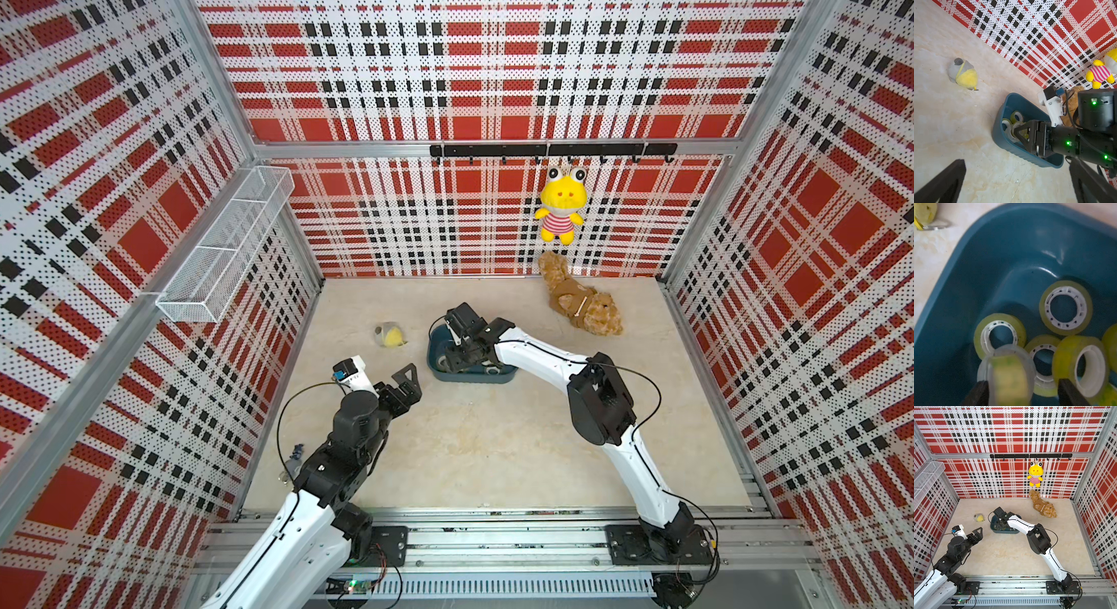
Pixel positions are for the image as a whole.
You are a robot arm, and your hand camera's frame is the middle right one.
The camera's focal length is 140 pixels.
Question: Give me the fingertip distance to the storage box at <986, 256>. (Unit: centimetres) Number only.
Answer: 9.9

